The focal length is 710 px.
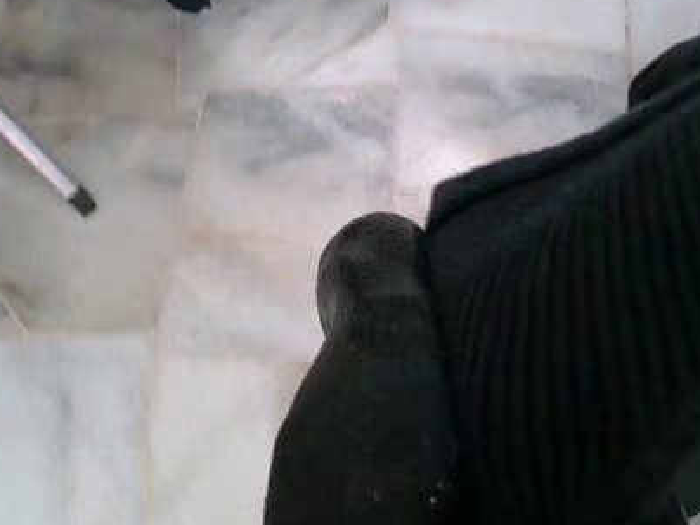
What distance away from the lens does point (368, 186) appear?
864mm

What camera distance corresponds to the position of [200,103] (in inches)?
37.53

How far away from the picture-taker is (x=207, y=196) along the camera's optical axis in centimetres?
90.0

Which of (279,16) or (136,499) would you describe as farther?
(279,16)

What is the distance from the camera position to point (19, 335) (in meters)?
0.881

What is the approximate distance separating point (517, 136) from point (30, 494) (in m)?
0.699

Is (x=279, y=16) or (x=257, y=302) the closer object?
(x=257, y=302)

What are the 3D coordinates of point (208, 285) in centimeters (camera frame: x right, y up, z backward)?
(-17.0, -2.7, -85.9)

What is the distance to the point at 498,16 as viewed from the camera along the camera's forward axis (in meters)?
0.914

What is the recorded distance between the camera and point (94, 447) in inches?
32.15

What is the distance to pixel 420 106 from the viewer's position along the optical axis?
88.9 centimetres

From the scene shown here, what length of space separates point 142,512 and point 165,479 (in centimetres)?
4.0

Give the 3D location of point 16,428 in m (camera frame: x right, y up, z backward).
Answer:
(-0.386, -0.192, -0.841)

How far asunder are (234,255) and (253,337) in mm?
107

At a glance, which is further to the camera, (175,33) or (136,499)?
(175,33)

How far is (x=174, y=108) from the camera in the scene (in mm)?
959

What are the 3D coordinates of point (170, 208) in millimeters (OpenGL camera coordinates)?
(-228, 69, -904)

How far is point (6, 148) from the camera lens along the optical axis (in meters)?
0.984

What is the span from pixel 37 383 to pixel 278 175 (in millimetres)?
379

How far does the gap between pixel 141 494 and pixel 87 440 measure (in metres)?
0.092

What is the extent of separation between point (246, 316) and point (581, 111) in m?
0.476
